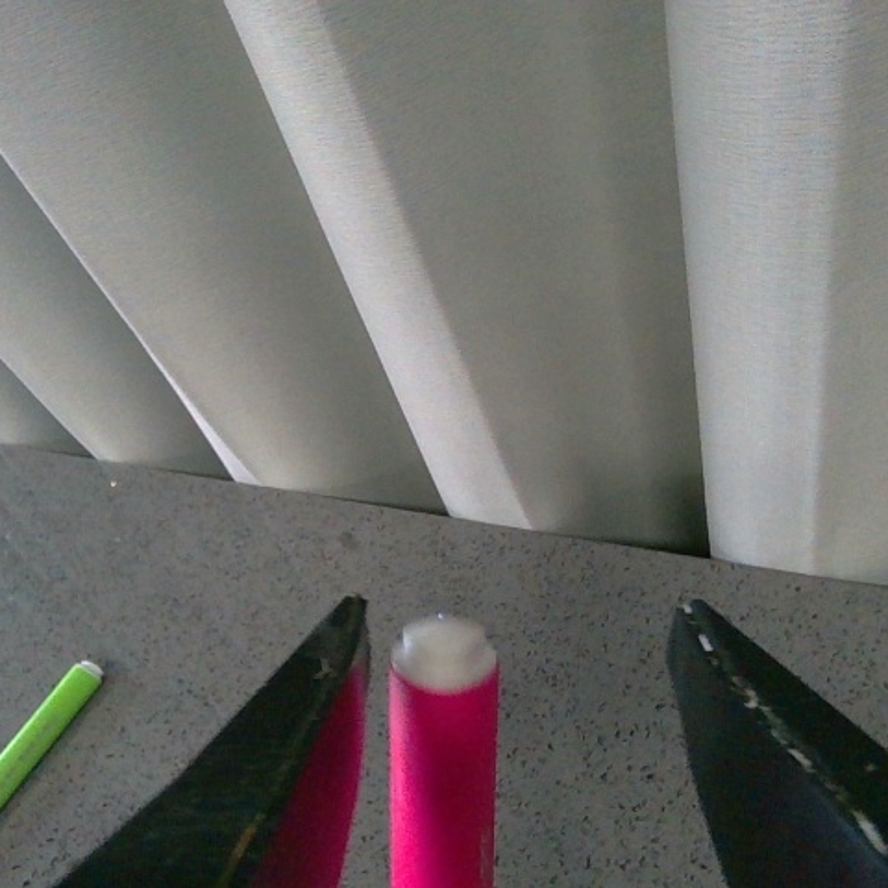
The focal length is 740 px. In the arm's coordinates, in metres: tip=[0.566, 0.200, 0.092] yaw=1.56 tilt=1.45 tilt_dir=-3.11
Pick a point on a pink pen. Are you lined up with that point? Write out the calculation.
Pink pen: at (443, 683)
Spot straight below the gripper: (506, 623)
Offset right in the picture ≈ -0.009 m
Offset up in the picture ≈ -0.008 m
Picture right, in the arm's axes = (cos(yaw), sin(yaw)) = (cos(1.56), sin(1.56)) = (0.011, 1.000)
Picture up, in the arm's axes = (-sin(yaw), cos(yaw)) = (-1.000, 0.011)
Move = offset right × picture right + offset up × picture up = -0.009 × (0.011, 1.000) + (-0.008) × (-1.000, 0.011) = (0.008, -0.009) m
Target = tip + move = (0.566, 0.200) + (0.008, -0.009) = (0.574, 0.191) m
Length of the move = √(0.008² + (-0.009)²) = 0.012 m
Lined up (within 0.02 m)? 0.012 < 0.02, so yes
